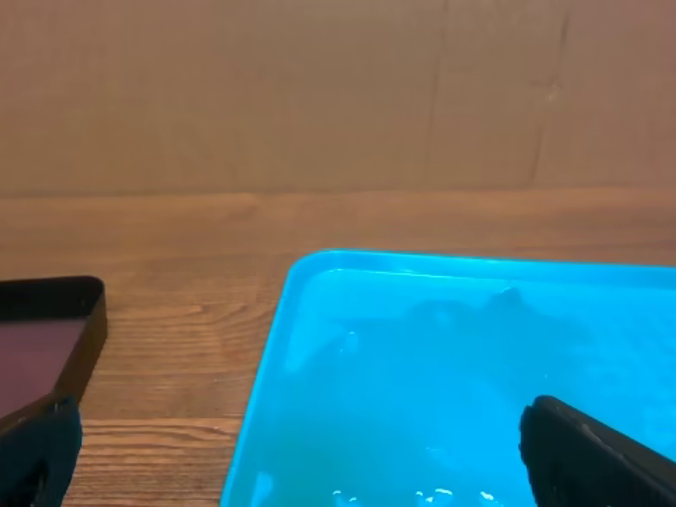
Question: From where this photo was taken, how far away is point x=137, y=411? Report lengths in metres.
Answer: 0.29 metres or so.

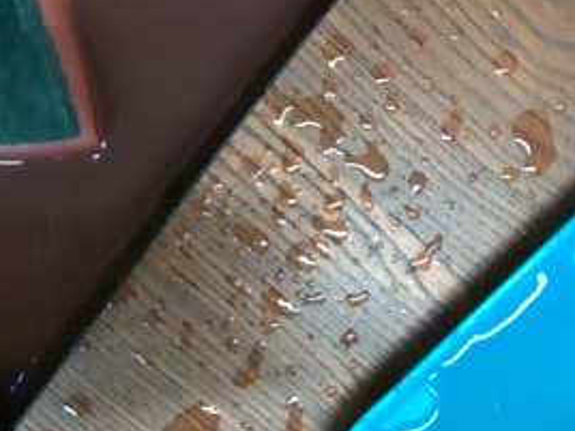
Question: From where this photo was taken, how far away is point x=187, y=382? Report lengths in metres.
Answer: 0.26 metres or so.

